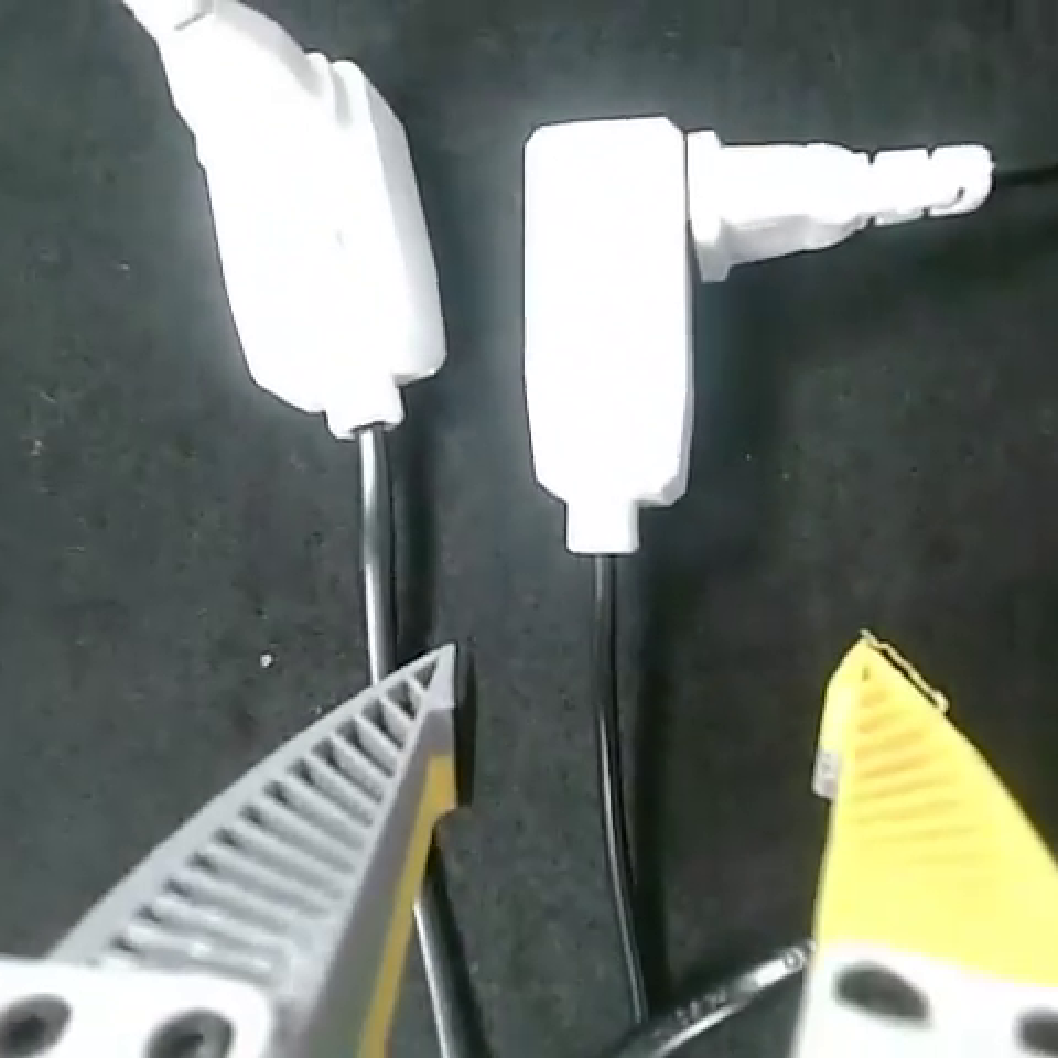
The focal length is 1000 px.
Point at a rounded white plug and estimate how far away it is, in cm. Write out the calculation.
Location: (307, 212)
Opposite edges: (216, 227), (410, 162)
Size in pixels = √((410 - 216)² + (227 - 162)²) = 205 px
True size ≈ 3.0 cm
Distance from the camera = focal length × true size / size in pixels = 1000 × 3.0 / 205 = 14.6 cm
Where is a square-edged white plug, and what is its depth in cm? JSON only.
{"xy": [607, 309], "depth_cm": 12.1}
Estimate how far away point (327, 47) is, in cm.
15.8
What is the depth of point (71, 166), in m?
0.170
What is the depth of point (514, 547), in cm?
14.5
